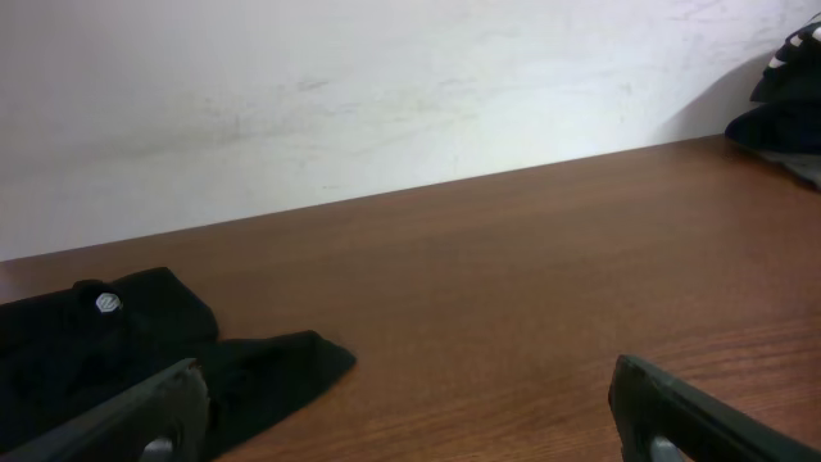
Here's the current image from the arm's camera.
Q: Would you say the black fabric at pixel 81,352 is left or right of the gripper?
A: left
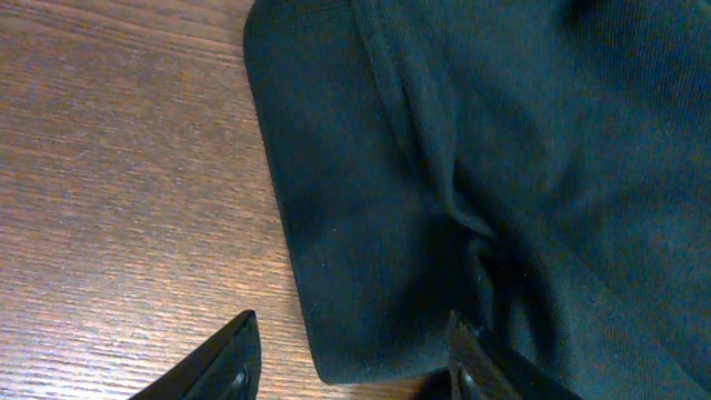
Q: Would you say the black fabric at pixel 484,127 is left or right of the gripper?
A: right
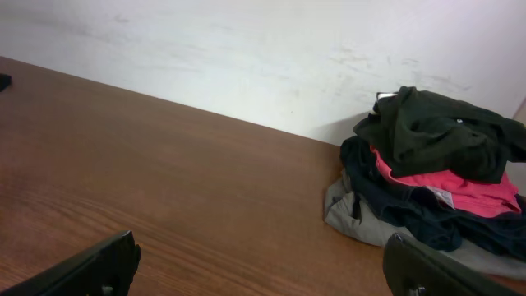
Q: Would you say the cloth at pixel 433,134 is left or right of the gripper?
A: right
